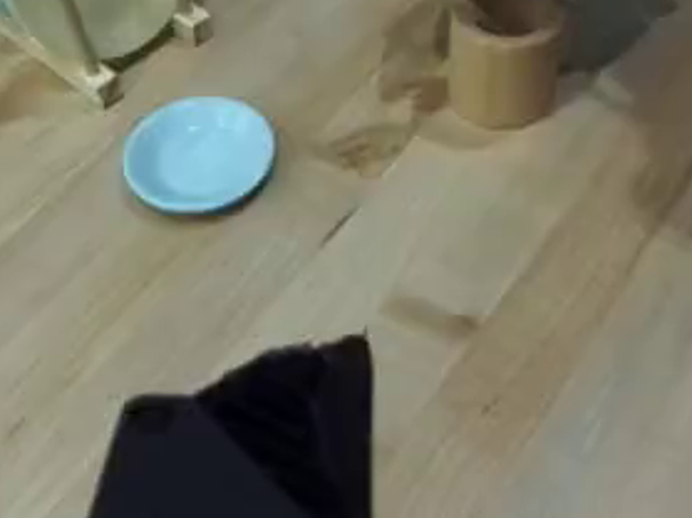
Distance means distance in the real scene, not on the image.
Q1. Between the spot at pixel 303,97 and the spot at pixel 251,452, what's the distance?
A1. around 36.7 centimetres

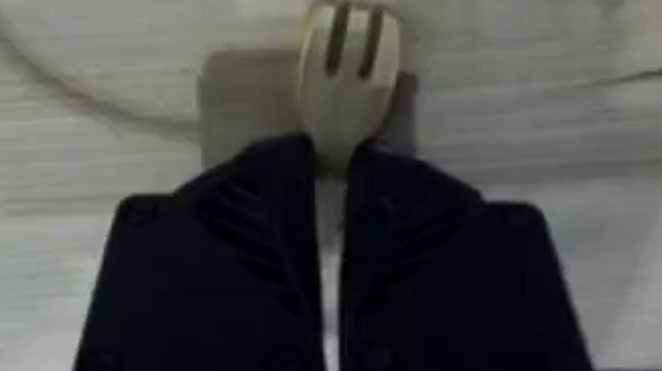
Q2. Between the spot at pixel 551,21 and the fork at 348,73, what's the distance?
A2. around 5.5 centimetres

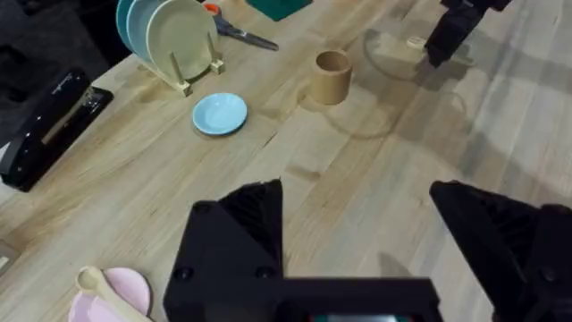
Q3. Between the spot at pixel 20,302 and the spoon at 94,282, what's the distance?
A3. around 8.3 centimetres

